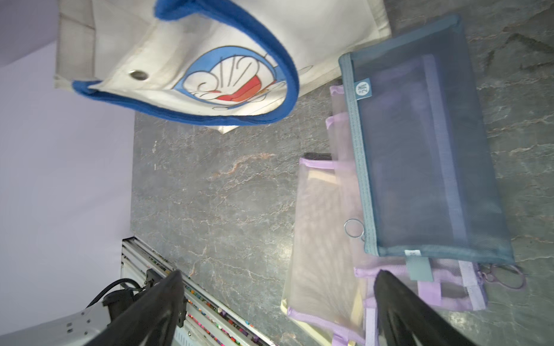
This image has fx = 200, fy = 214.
lens-to-point 443,146 distance:
8.3 in
lens-to-point 238,69 distance:
7.4 in
lens-to-point 405,105 distance:
9.0 in
lens-to-point 269,72 distance:
8.2 in
lens-to-point 197,96 distance:
8.2 in
lens-to-point 327,224 distance:
11.2 in
